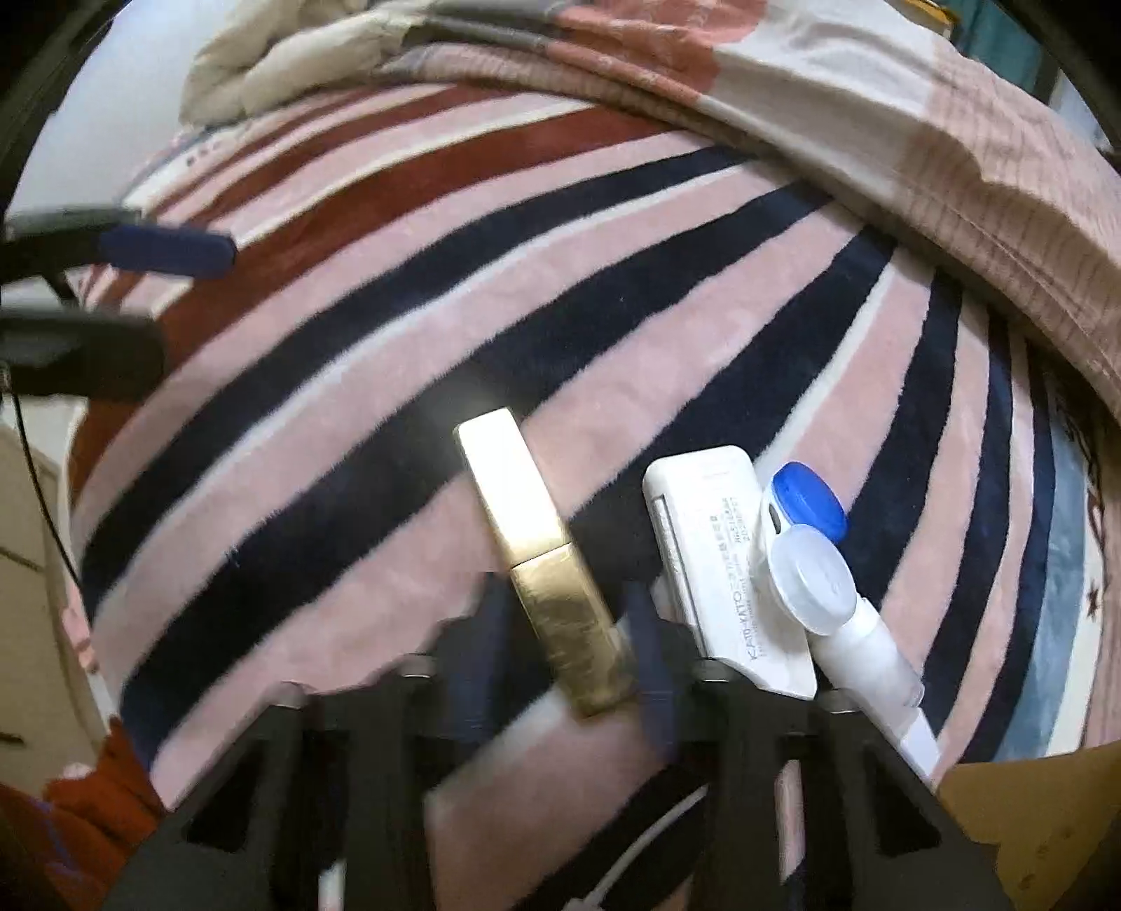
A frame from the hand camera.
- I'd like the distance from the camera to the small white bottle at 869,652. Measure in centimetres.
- 9.4 centimetres
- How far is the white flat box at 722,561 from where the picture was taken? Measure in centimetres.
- 10.8 centimetres
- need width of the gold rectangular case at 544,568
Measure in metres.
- 0.019 metres
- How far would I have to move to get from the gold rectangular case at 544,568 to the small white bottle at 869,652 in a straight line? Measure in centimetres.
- 10.0 centimetres
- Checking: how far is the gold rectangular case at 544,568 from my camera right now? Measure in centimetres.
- 11.1 centimetres
